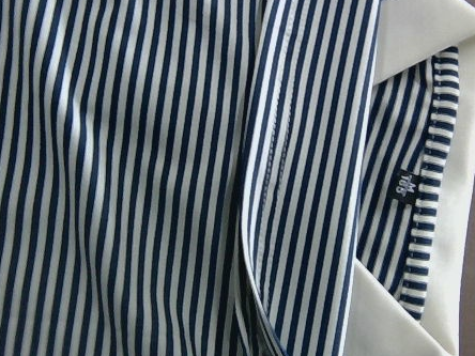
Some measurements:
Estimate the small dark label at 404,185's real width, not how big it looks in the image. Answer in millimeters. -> 13 millimeters
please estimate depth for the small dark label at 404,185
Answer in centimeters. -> 22.3 centimeters
